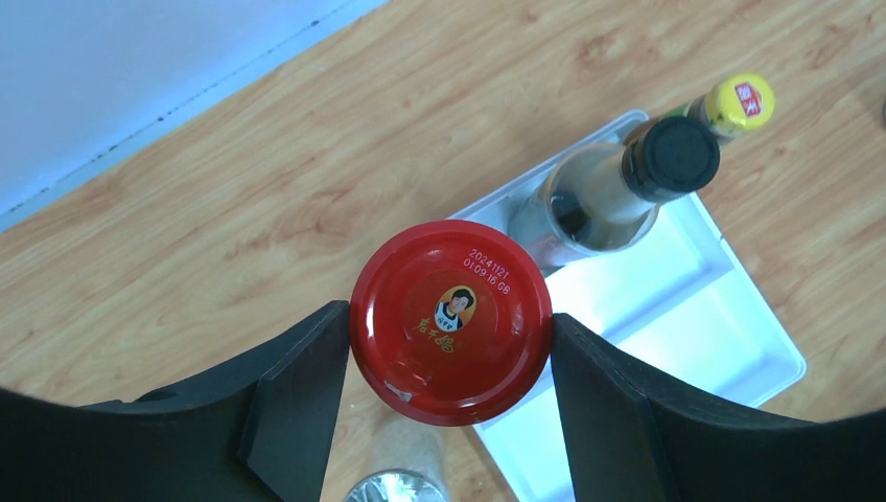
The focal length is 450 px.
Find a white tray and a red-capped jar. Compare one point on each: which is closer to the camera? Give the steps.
White tray: at (666, 297), depth ≈ 42.3 cm
Red-capped jar: at (450, 300), depth ≈ 14.1 cm
Compare the depths: 14.1 < 42.3
Answer: red-capped jar
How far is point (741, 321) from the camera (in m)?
0.419
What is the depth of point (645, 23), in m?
0.446
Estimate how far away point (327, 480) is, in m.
0.402
